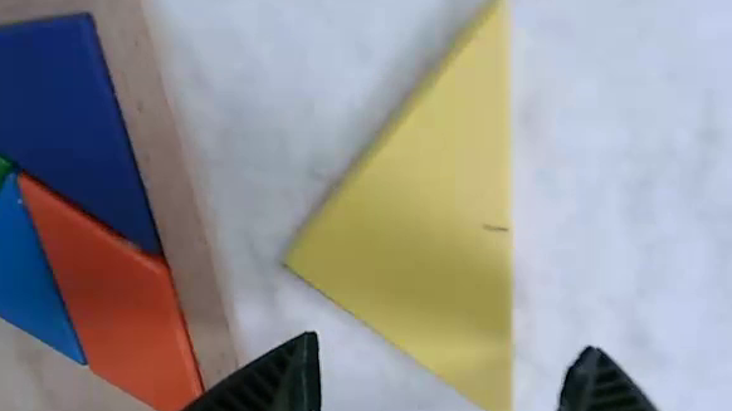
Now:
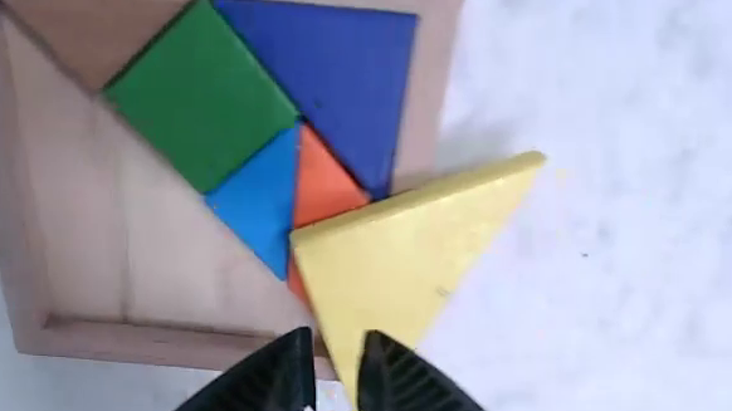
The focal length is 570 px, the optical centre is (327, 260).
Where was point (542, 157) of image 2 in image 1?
moved
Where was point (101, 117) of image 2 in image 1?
out of view
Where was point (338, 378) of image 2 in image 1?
out of view
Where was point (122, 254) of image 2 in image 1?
out of view
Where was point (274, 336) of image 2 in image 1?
out of view
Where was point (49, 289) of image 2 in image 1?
out of view
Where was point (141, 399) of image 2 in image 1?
out of view
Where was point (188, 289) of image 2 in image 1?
out of view
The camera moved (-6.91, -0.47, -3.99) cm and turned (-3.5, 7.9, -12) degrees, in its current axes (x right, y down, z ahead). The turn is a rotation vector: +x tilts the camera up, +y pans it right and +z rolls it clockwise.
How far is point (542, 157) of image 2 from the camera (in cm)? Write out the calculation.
Same point in image 1: it moved, so can't triangulate
Depth ≈ 15.0 cm
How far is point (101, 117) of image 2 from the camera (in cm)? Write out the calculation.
Same point in image 1: out of view, so can't triangulate
Depth ≈ 15.5 cm
